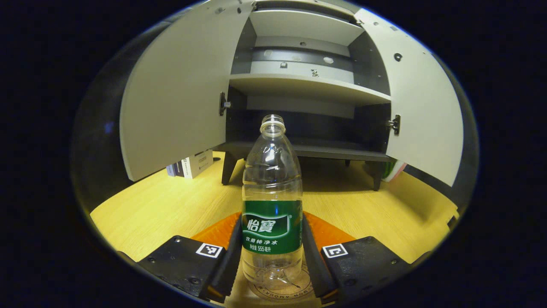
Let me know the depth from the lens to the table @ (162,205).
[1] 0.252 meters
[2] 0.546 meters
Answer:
[1] 0.252 meters
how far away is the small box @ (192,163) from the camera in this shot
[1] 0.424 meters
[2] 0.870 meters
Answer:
[1] 0.424 meters
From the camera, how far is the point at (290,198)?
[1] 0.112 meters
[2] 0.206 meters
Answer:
[1] 0.112 meters
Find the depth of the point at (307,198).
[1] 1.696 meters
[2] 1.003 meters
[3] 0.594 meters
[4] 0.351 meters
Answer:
[4] 0.351 meters
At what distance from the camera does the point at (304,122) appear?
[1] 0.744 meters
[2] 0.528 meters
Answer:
[2] 0.528 meters
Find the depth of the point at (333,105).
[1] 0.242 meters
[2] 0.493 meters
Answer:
[2] 0.493 meters
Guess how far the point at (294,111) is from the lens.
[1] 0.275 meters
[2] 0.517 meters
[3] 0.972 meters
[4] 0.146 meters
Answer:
[2] 0.517 meters
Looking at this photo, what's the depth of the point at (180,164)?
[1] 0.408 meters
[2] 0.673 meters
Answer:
[1] 0.408 meters
